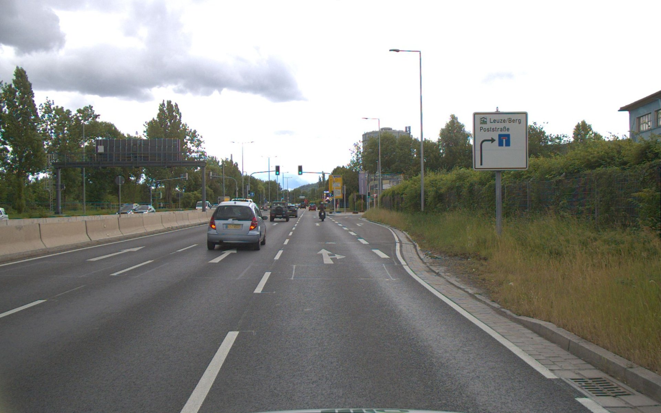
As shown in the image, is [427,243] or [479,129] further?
[427,243]

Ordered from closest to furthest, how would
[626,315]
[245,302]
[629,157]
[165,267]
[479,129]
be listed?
[626,315] → [245,302] → [165,267] → [629,157] → [479,129]

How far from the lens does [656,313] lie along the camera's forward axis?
6055mm

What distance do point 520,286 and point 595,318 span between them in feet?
9.96

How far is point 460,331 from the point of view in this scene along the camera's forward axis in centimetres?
684

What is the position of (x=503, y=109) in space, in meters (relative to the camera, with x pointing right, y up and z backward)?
(5.42, 2.90, -17.99)

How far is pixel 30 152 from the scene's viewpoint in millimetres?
53372

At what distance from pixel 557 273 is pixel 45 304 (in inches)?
355

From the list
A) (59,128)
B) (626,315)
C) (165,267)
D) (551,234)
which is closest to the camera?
(626,315)

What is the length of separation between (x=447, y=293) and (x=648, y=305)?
4300 millimetres

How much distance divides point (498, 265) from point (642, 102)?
36.4 m

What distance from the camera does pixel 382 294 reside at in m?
9.52

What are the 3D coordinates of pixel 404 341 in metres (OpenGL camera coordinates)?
(0.76, -1.48, -6.24)

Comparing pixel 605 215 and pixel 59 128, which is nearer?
pixel 605 215

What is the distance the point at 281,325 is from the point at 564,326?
342 centimetres

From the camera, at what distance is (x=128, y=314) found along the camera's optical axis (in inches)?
304

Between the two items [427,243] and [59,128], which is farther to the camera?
[59,128]

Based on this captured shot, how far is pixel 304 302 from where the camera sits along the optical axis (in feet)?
28.8

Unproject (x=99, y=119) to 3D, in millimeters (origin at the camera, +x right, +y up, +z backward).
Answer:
(-32895, 11048, -77290)

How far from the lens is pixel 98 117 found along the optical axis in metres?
77.2

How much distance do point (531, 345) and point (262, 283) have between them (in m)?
5.93

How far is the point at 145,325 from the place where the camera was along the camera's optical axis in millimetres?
7066

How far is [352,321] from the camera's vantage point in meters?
7.38
